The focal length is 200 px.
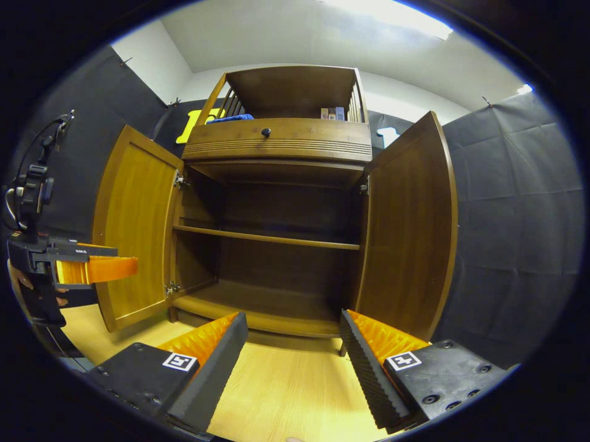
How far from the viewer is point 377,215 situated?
41.7 cm

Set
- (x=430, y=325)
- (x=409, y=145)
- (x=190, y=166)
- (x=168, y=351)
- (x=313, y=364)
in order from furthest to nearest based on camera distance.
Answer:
(x=190, y=166) > (x=313, y=364) > (x=409, y=145) > (x=430, y=325) > (x=168, y=351)

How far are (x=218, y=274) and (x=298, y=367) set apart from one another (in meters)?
0.611

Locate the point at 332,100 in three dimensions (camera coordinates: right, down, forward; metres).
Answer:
(0.188, -0.685, 0.807)

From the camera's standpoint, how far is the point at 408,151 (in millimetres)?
277

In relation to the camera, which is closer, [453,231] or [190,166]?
[453,231]

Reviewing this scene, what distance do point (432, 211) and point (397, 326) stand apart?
0.679 ft

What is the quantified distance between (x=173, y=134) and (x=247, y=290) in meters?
1.119

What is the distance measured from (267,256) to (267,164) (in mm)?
494

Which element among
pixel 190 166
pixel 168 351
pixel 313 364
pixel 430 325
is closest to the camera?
pixel 168 351

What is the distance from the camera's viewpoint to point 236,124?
0.527m

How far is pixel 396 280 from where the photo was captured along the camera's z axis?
0.945ft

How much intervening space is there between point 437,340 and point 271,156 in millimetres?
1339

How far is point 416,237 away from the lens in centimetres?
25.2

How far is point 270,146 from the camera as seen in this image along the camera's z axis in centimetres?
50.1

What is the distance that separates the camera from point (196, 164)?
53.6 centimetres

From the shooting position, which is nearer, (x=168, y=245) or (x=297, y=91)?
(x=168, y=245)

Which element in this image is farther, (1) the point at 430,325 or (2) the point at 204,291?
(2) the point at 204,291

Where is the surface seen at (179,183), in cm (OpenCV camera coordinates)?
(-34.5, -13.0, 50.7)

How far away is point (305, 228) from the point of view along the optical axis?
2.748 ft

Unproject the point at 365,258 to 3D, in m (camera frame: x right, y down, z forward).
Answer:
(0.171, 0.103, 0.449)

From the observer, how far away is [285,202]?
851mm

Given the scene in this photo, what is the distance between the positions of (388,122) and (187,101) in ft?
4.699
